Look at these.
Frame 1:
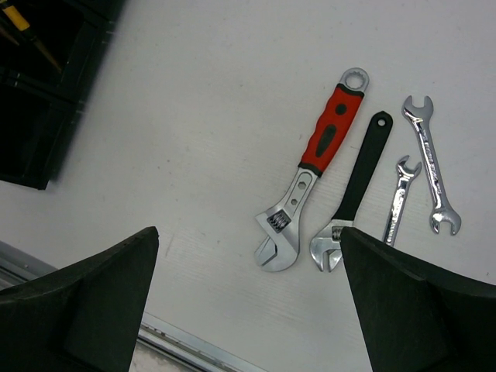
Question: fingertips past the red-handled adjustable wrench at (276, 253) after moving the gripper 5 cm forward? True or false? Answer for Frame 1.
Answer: False.

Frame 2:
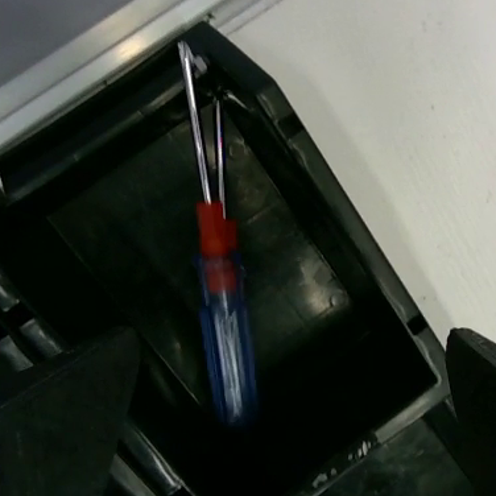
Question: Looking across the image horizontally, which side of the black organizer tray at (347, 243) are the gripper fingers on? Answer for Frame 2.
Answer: Left.

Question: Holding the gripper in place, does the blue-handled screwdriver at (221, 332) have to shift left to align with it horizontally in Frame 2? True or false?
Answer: False.

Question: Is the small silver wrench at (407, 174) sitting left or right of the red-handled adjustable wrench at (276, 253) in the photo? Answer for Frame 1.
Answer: Right.

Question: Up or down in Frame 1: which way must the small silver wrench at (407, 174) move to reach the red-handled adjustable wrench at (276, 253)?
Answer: Down.

